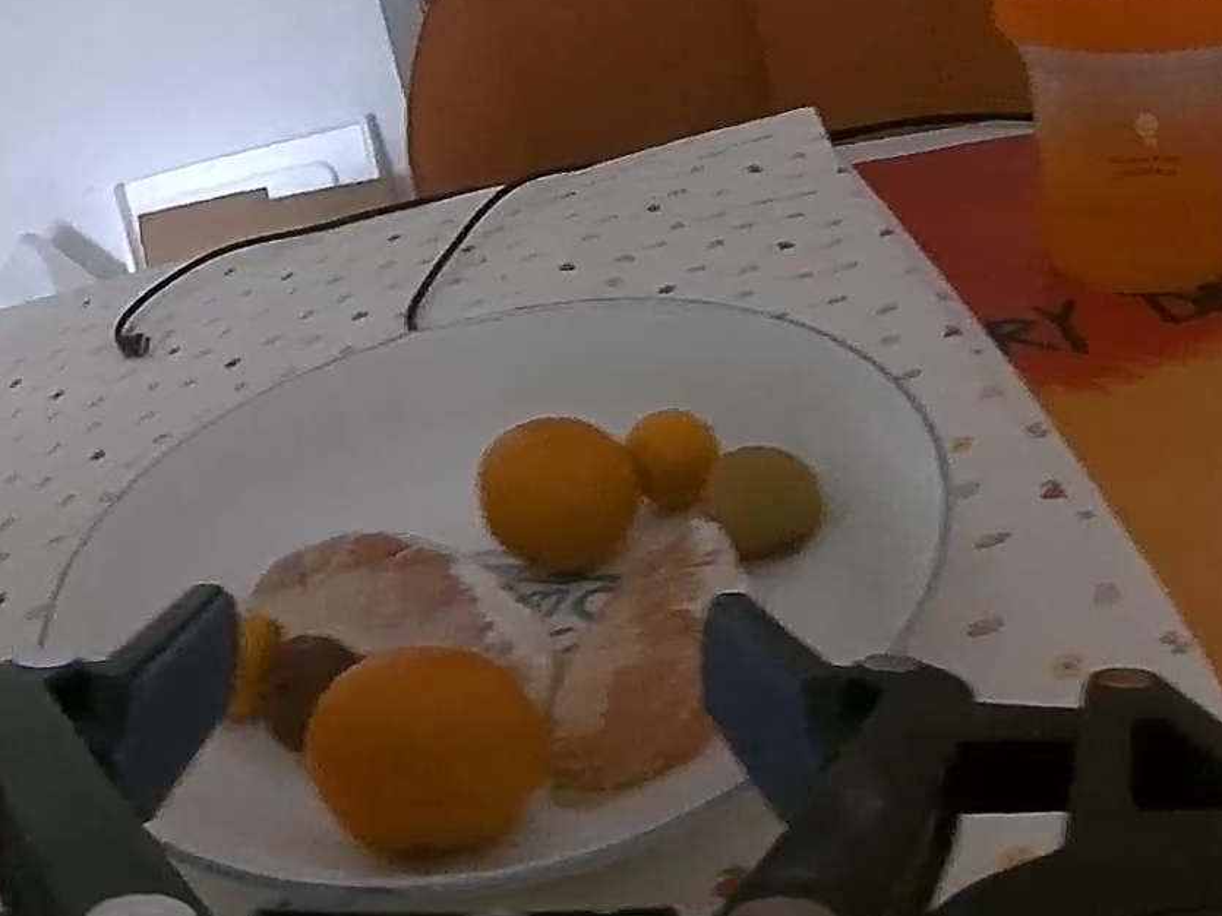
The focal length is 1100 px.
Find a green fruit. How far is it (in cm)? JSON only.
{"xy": [763, 501], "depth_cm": 24.0}
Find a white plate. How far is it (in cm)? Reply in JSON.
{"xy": [858, 391], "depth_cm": 24.9}
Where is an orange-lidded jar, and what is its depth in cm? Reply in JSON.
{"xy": [1129, 113], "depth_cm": 29.9}
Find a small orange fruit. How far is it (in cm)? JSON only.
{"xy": [671, 457], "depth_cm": 26.2}
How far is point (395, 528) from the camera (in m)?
0.30
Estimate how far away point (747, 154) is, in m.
0.51
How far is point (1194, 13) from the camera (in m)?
0.27
